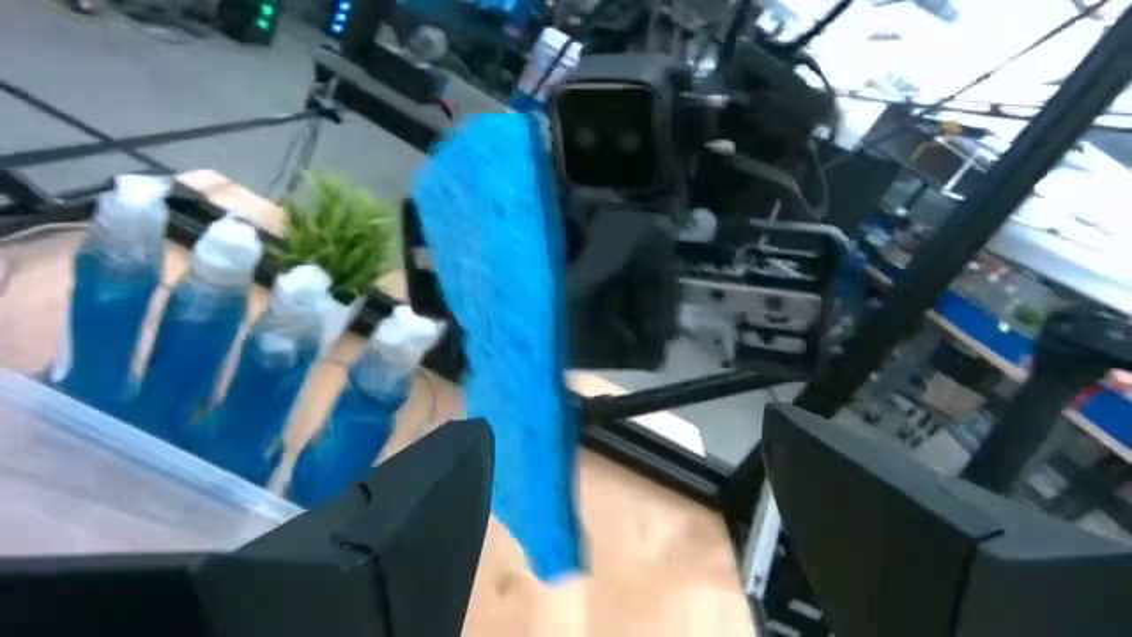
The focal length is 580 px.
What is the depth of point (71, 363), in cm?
32.2
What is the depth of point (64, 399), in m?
0.208
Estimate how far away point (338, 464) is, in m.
0.359
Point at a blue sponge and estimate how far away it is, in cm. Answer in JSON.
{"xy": [485, 197], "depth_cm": 13.3}
